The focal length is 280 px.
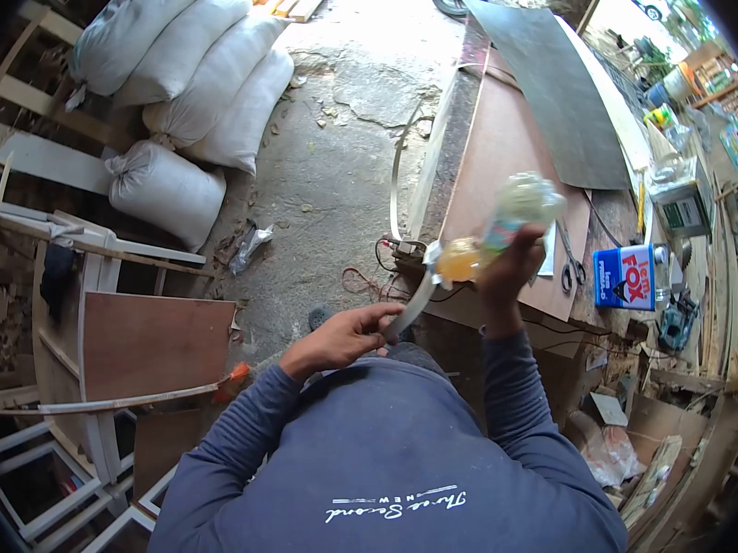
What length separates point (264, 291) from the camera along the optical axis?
1.424 metres

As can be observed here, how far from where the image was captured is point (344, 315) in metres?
0.381

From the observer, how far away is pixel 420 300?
0.406 m

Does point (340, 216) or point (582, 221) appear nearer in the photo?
point (582, 221)

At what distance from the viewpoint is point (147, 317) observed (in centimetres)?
88.7

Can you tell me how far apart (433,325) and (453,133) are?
1013mm

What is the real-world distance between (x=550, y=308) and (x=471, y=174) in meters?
0.398

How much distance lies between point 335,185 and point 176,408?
183.5cm

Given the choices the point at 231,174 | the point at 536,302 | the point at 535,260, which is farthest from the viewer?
the point at 231,174

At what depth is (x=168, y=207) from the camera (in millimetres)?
988

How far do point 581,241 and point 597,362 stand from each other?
4.810 feet

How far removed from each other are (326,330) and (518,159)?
0.638 m

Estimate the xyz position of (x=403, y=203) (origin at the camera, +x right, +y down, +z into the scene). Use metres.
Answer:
(0.179, -0.374, 1.410)

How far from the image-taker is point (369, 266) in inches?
56.20

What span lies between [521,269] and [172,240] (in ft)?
5.155

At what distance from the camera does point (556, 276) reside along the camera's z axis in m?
0.631

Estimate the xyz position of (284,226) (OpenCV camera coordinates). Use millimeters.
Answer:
(-442, -263, 1425)

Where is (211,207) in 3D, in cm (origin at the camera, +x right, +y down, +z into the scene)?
(-81.8, -36.0, 127.9)

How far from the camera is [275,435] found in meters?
0.334

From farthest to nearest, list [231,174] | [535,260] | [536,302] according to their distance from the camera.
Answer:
[231,174]
[536,302]
[535,260]

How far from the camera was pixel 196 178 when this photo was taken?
3.703 feet

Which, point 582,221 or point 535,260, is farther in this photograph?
point 582,221
